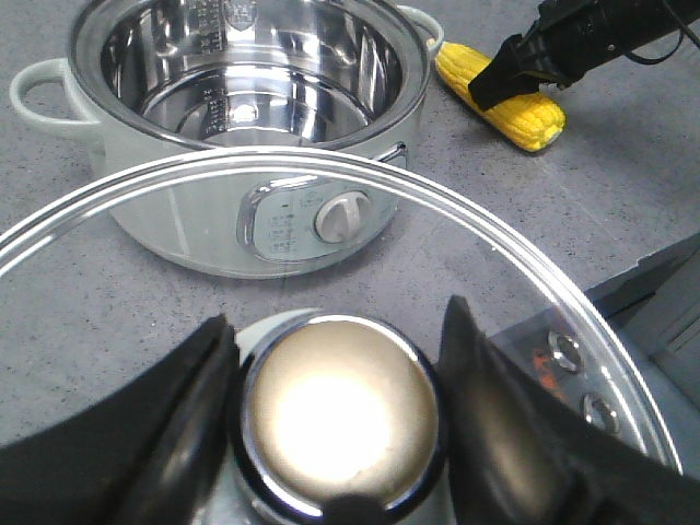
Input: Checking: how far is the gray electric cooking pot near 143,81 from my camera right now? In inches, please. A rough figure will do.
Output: 17 inches.
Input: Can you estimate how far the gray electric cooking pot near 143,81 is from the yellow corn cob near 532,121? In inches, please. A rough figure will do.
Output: 14 inches.
